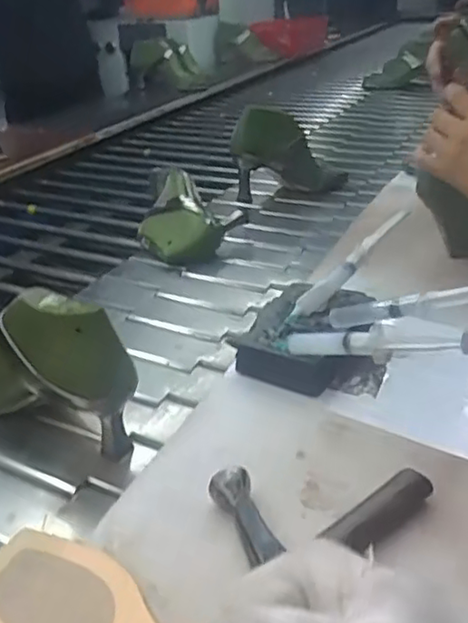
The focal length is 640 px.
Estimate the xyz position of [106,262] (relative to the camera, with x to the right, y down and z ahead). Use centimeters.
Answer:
(-18.6, -7.1, 91.8)

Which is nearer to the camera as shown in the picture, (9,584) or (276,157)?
(9,584)

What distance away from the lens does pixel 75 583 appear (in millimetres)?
369

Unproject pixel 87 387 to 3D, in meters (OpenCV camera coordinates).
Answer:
(-0.116, 0.060, 0.498)

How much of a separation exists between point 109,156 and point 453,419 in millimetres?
1100

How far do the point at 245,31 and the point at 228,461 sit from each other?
2.125 m

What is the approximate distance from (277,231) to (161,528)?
63.3cm

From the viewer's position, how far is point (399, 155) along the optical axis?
129.3cm

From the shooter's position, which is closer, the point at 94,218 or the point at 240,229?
the point at 240,229

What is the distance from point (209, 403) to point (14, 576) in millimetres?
201

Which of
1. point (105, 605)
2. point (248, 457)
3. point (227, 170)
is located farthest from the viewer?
point (227, 170)

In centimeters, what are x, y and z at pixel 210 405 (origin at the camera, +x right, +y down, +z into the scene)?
(-1.9, 7.7, 51.8)

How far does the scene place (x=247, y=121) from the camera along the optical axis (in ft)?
3.342

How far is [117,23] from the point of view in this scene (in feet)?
8.063

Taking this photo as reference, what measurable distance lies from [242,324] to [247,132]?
405 millimetres

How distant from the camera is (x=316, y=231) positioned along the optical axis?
0.978m

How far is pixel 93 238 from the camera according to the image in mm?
999

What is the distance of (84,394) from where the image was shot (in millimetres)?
500

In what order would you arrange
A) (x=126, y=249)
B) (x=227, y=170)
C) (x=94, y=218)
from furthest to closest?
(x=227, y=170) → (x=94, y=218) → (x=126, y=249)

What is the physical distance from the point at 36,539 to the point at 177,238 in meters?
0.538

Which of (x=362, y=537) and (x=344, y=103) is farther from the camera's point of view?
(x=344, y=103)

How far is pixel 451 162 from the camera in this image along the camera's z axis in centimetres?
67.2

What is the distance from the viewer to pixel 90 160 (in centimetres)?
137.9
